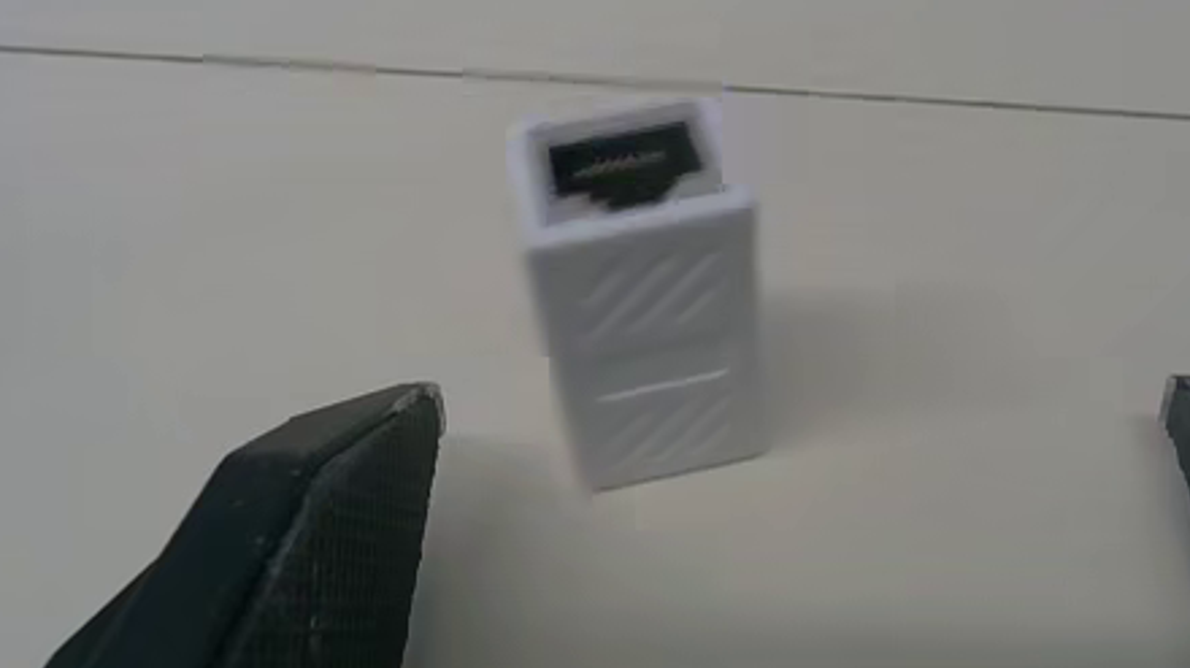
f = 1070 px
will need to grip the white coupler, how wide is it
2.0 centimetres
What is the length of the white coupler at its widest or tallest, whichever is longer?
3.9 centimetres
